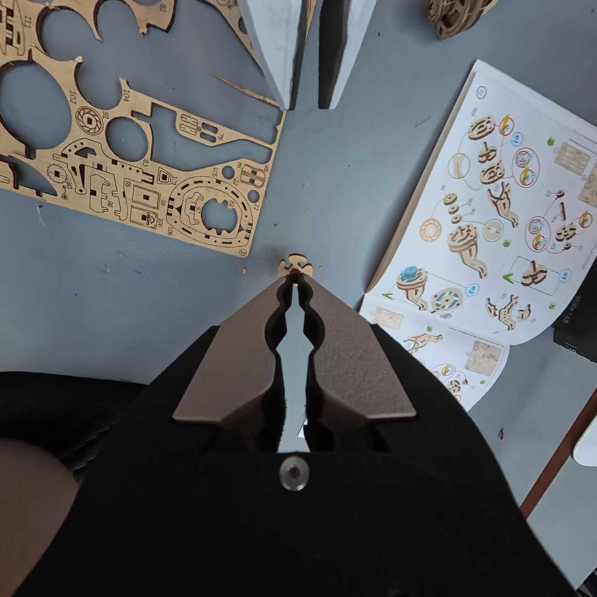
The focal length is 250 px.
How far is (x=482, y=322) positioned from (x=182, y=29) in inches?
10.61

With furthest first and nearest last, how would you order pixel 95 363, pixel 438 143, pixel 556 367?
pixel 556 367 → pixel 95 363 → pixel 438 143

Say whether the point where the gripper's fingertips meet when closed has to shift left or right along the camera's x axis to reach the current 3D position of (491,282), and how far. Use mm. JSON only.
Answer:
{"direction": "right", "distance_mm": 139}

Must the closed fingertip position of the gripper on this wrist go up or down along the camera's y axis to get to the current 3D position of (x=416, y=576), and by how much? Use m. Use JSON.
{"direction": "down", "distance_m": 0.056}

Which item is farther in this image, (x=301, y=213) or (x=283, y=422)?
(x=283, y=422)

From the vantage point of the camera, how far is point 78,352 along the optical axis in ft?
0.64

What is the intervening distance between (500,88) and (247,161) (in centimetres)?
15.8

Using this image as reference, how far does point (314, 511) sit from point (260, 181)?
163mm

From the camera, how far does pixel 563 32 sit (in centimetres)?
14.4

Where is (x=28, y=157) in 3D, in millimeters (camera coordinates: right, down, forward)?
(-154, -81, 143)

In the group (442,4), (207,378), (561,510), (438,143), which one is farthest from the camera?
(561,510)

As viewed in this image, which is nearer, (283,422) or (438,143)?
(438,143)

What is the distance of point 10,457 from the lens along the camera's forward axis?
0.616 feet

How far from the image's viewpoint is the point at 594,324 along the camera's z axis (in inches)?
7.31

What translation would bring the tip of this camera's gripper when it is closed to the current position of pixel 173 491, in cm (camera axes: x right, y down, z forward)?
(-2.2, 5.0, -10.6)

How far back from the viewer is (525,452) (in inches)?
10.46

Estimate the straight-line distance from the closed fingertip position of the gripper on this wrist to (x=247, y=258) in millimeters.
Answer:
47

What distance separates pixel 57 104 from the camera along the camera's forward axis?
0.465ft

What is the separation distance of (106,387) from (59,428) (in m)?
0.05

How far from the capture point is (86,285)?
0.588 ft

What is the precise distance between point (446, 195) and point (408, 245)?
3.9cm

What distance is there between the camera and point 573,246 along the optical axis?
176mm

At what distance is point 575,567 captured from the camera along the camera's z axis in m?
0.35

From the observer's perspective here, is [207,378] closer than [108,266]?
Yes

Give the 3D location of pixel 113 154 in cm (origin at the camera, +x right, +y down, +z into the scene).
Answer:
(-10.7, -8.4, 14.6)

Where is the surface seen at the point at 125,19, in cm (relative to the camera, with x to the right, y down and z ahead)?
(-9.1, -14.7, 13.2)

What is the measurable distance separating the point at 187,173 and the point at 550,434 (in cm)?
40.8
